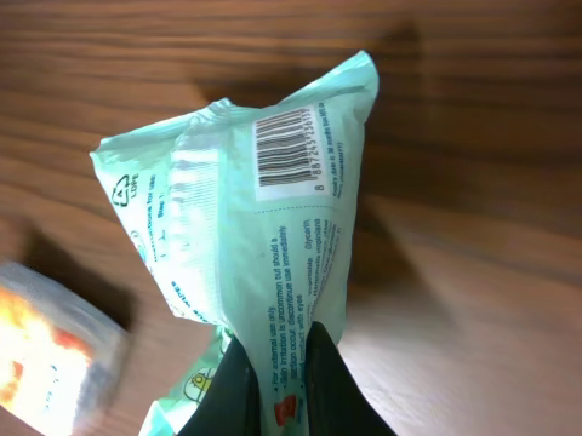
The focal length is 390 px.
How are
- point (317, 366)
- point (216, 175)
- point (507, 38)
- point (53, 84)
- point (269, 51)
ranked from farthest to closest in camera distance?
point (53, 84) > point (269, 51) > point (507, 38) > point (216, 175) > point (317, 366)

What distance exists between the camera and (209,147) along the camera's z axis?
0.098 m

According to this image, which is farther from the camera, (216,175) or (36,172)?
(36,172)

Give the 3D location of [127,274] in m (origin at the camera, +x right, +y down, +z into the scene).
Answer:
(-0.075, 0.026, 0.177)

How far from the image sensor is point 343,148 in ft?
0.321

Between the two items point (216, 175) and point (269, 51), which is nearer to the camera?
point (216, 175)

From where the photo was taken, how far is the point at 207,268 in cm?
8.7

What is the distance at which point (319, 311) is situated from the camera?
3.63 inches

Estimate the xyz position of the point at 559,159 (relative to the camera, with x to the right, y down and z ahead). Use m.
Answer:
(0.085, -0.019, 0.129)

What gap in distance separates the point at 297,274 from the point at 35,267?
16.8cm

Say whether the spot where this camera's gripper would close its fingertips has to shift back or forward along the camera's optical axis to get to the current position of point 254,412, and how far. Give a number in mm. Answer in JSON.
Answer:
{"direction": "back", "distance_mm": 26}

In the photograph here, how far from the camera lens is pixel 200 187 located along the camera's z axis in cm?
9.3

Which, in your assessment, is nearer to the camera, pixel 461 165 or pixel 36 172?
pixel 461 165

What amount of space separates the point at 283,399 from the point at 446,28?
127 mm

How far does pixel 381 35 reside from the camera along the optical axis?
14.0 cm

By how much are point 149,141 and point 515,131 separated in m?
0.118

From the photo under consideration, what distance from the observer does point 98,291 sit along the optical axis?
0.597ft

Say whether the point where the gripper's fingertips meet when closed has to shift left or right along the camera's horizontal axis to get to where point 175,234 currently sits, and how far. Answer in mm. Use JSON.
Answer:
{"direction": "left", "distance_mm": 23}

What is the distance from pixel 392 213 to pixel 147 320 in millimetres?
117

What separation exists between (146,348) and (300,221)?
12.6 centimetres

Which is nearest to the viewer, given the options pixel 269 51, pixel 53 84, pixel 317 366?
pixel 317 366

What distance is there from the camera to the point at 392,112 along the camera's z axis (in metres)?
0.141

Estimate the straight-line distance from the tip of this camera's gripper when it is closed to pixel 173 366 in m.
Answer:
0.097

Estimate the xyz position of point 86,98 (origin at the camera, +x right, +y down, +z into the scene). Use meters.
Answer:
(-0.094, -0.055, 0.176)

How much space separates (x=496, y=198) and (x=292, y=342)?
0.299 feet

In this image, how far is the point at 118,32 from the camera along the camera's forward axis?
169mm

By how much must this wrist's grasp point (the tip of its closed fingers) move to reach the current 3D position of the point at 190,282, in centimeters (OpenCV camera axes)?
(-1.8, -1.9, -0.4)
